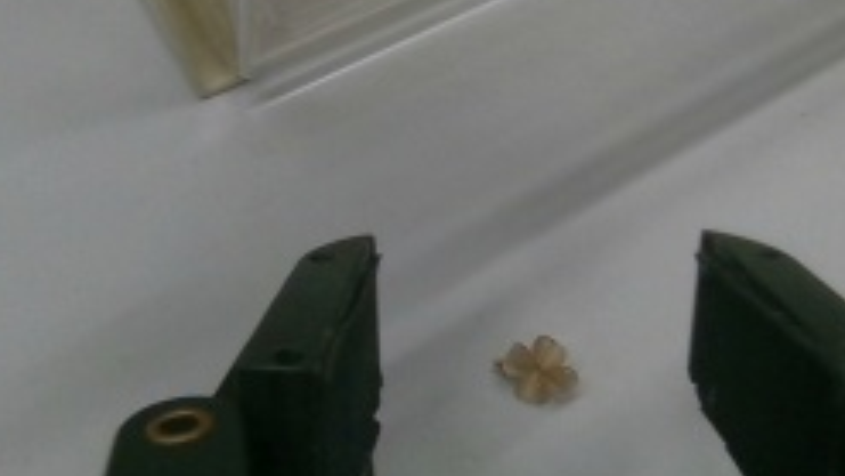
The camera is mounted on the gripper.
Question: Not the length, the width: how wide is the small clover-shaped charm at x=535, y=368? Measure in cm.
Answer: 1 centimeter

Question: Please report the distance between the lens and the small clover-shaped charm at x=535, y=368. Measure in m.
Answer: 0.13 meters

